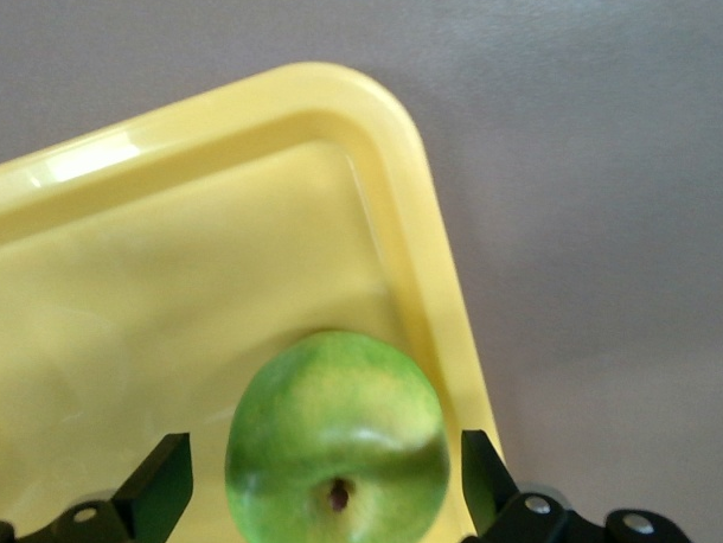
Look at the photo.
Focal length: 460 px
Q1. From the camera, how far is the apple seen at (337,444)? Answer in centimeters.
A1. 13.6

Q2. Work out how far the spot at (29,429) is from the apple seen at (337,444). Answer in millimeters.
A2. 162

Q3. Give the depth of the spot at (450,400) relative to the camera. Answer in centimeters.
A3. 17.9

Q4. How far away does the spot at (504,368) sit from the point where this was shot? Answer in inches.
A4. 8.2

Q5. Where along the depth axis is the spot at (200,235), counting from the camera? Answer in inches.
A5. 7.2

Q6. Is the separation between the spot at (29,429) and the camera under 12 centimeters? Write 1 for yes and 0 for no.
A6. 0

